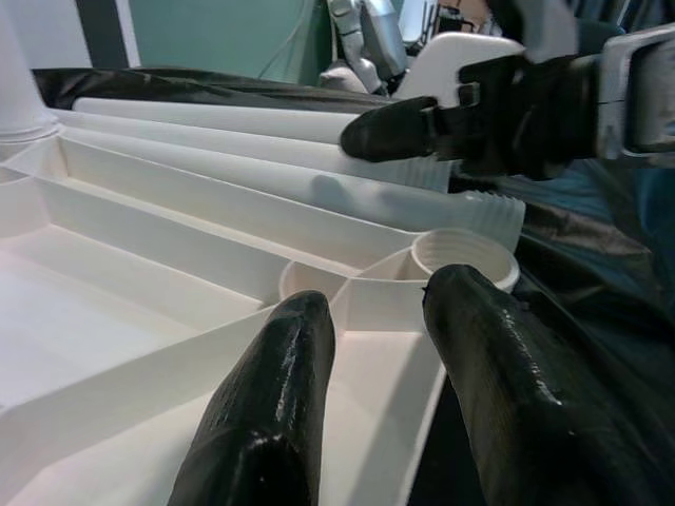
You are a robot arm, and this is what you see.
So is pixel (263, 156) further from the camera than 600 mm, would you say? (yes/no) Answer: no
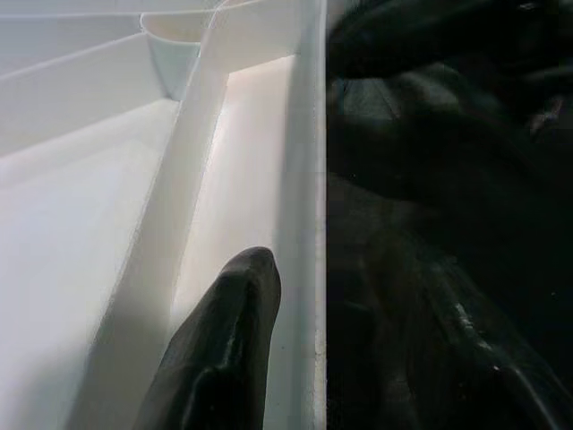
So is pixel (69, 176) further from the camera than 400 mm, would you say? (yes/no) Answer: no
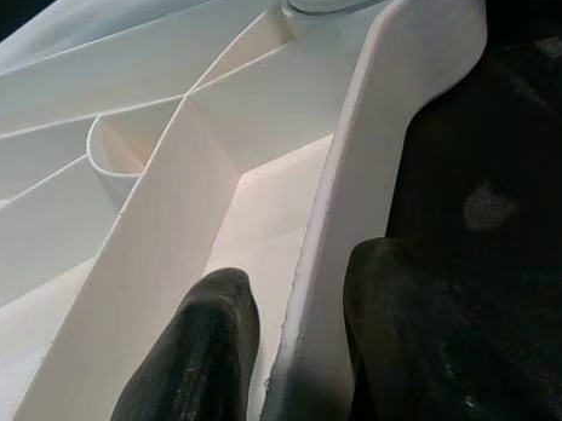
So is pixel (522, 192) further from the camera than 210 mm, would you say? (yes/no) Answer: no
